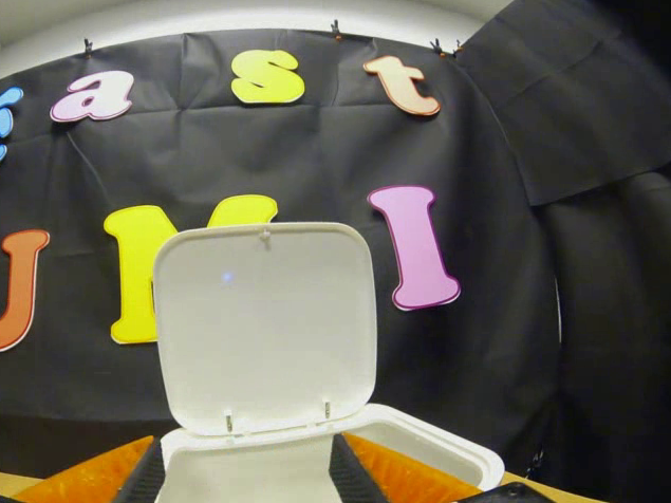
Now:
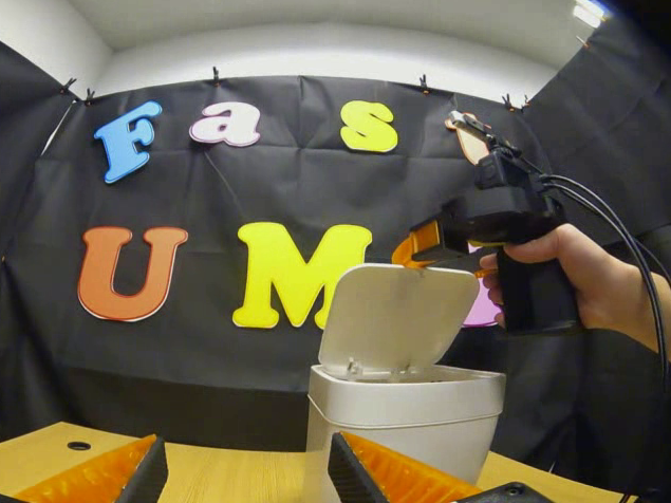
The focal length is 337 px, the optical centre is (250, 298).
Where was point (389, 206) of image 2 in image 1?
[297, 167]
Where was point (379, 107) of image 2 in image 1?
[280, 54]
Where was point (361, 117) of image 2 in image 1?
[258, 67]
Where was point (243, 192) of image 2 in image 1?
[110, 173]
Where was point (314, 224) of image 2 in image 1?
[199, 200]
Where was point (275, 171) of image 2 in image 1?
[149, 142]
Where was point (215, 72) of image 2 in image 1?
[87, 44]
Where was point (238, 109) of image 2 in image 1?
[108, 78]
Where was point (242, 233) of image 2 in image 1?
[109, 223]
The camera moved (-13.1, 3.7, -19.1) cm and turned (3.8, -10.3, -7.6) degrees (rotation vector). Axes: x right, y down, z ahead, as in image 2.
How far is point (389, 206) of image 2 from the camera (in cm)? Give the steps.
Match in image 1: (297, 167)
Lens distortion: too large to triangulate
Depth by eye ≈ 89.1 cm
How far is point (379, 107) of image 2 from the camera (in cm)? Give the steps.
Match in image 1: (280, 54)
Lens distortion: too large to triangulate
Depth by eye ≈ 94.9 cm
